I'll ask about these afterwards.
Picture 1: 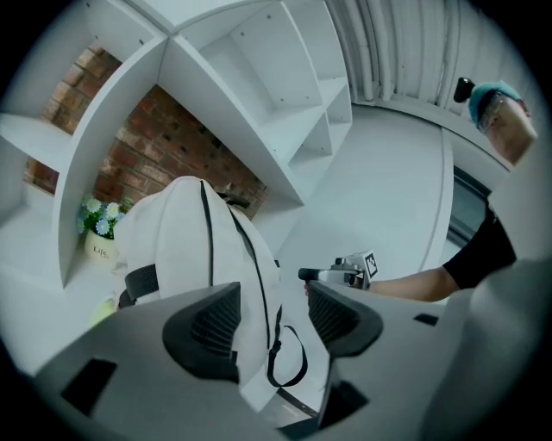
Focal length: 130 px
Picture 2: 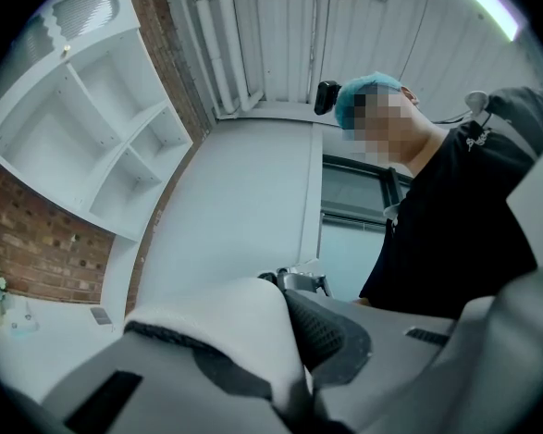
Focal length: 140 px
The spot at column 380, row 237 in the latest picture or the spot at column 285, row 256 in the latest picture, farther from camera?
spot at column 380, row 237 in the latest picture
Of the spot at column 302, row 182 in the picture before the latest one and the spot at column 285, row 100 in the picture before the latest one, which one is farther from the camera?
spot at column 302, row 182 in the picture before the latest one
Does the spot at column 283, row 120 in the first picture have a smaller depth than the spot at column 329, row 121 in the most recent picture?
yes
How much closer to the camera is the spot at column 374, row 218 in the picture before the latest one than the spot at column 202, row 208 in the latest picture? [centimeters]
21.2
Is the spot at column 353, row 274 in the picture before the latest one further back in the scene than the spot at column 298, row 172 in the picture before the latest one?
no
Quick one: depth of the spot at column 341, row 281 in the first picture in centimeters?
22.6
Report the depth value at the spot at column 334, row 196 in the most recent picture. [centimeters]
142.7
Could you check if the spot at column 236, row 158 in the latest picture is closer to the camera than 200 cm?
yes
